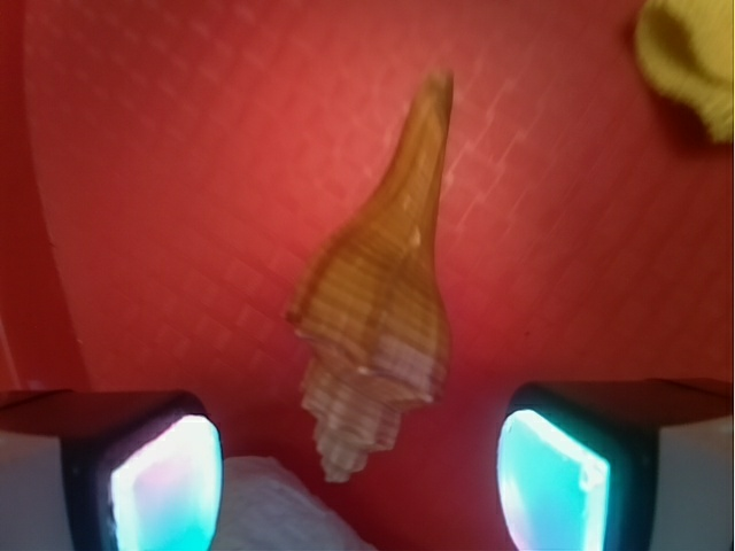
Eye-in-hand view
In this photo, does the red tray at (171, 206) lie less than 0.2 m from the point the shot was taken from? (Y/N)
Y
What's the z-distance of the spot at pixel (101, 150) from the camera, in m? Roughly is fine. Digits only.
0.11
